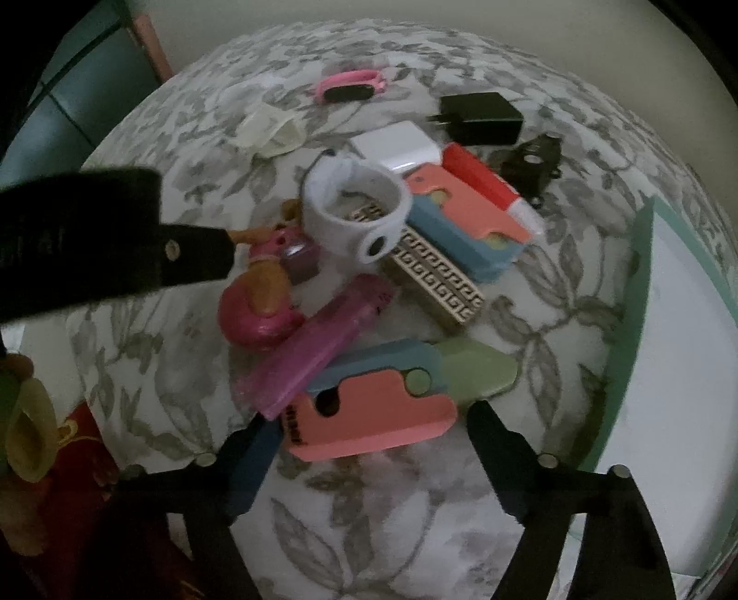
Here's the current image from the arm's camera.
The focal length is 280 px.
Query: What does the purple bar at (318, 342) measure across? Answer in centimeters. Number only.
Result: 1.9
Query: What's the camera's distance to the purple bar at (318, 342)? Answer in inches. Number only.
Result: 4.4
